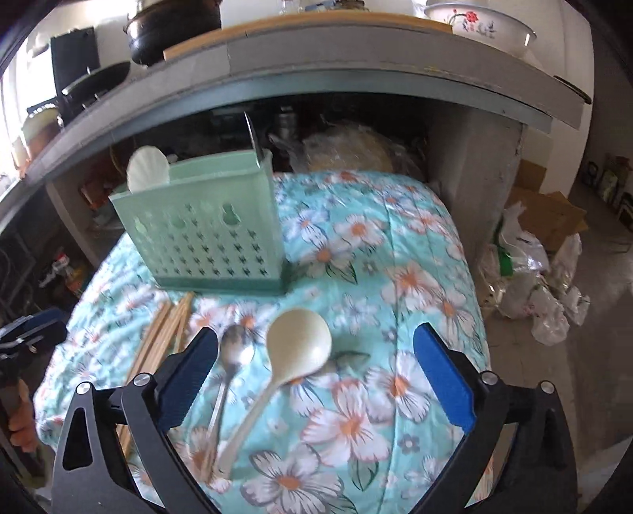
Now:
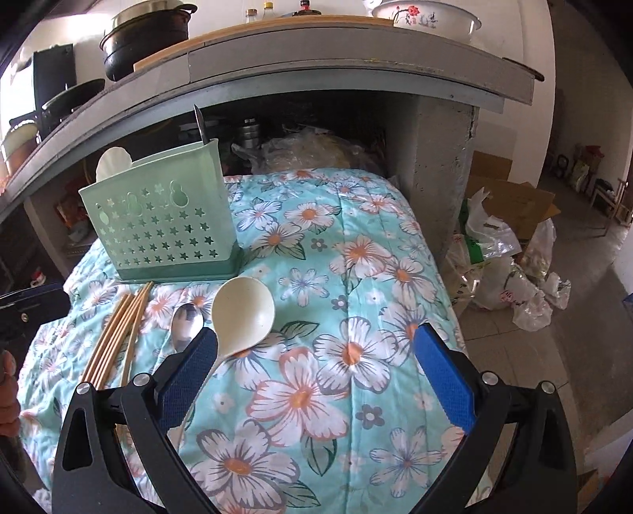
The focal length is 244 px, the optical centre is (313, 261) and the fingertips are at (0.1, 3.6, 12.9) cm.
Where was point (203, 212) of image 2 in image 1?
[256, 234]
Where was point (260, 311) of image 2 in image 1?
[315, 342]
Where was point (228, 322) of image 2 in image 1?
[283, 350]
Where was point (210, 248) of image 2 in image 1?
[260, 267]
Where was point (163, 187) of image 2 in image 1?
[211, 205]
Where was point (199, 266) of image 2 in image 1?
[247, 282]
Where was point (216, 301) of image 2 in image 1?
[271, 329]
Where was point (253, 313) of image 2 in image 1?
[308, 342]
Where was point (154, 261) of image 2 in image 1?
[196, 273]
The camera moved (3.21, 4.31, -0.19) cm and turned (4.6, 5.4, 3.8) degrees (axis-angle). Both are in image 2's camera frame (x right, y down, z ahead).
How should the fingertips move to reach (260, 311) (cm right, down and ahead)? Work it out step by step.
Match in image 1: (315, 342)
Lens distortion: small
With the camera's turn undone = (315, 342) rotated by (-4.6, -5.4, -3.8) degrees = (298, 365)
Disparity in y = 365 - 311 = 54 px
Pixels from centre = 365 - 261 = 104 px
Depth = (focal length * move down - pixels from centre * move ahead) / disparity = (244 * 4.31 - 104 * (-0.19)) / 54 = (1051.64 - (-19.76)) / 54 = 1071.4 / 54 = 19.8 cm
Right of the camera ≈ -4.5 cm
Down from the camera ≈ 4.2 cm
From the fingertips = (right, down, depth) - fingertips = (-4.5, 4.2, 19.8) - (0.1, 3.6, 12.9) = (-4.6, 0.6, 6.9) cm
Is that point where the fingertips would close? no
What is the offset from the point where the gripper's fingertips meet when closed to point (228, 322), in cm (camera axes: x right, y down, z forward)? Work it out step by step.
Match in image 1: (283, 350)
Lens distortion: small
With the camera's turn undone = (283, 350) rotated by (-4.6, -5.4, -3.8) degrees = (265, 377)
Disparity in y = 377 - 322 = 55 px
Pixels from centre = 377 - 261 = 116 px
Depth = (focal length * move down - pixels from centre * move ahead) / disparity = (244 * 4.31 - 116 * (-0.19)) / 55 = (1051.64 - (-22.04)) / 55 = 1073.68 / 55 = 19.5 cm
Right of the camera ≈ -7.3 cm
Down from the camera ≈ 5.3 cm
From the fingertips = (right, down, depth) - fingertips = (-7.3, 5.3, 19.5) - (0.1, 3.6, 12.9) = (-7.4, 1.7, 6.6) cm
Is that point where the fingertips would close? no
